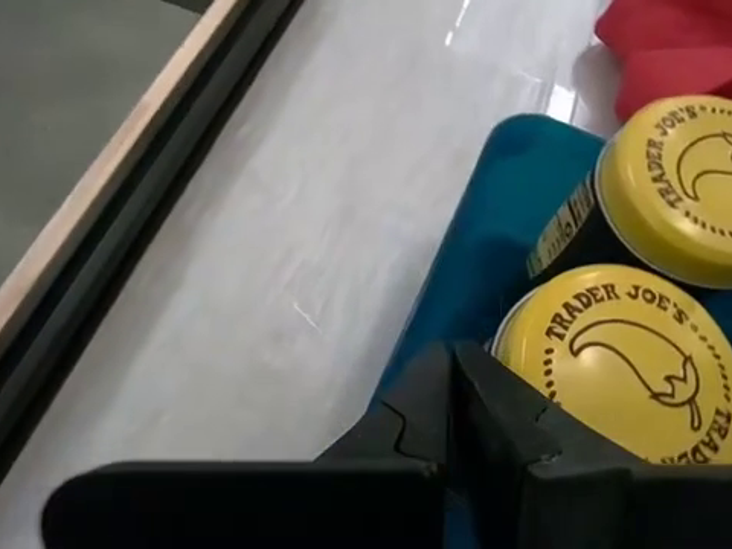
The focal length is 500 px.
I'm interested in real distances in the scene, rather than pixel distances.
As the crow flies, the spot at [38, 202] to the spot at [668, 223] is 138 cm.
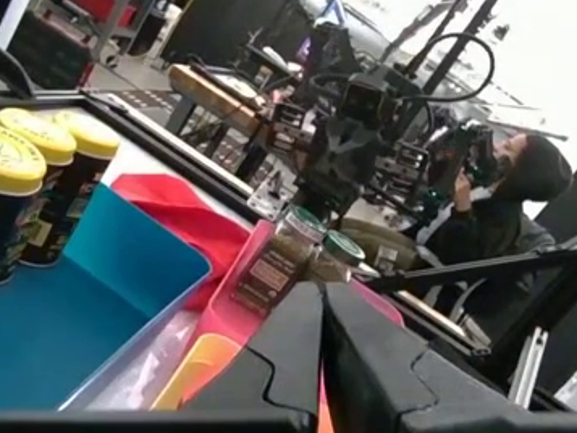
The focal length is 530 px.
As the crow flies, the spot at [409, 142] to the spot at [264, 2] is 417 cm.
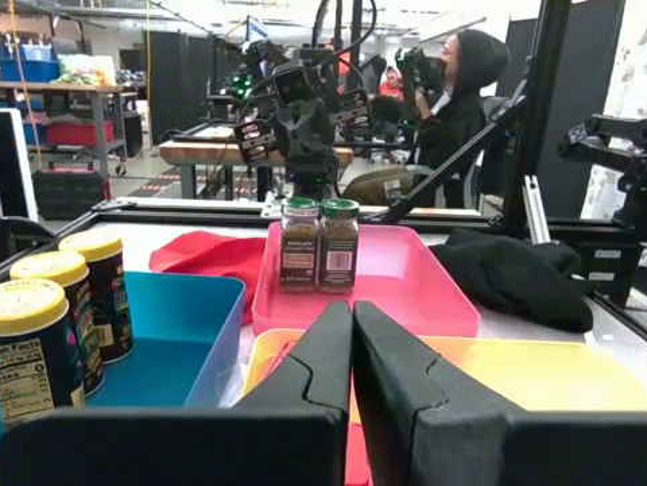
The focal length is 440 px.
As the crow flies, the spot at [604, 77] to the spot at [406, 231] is 329 cm.
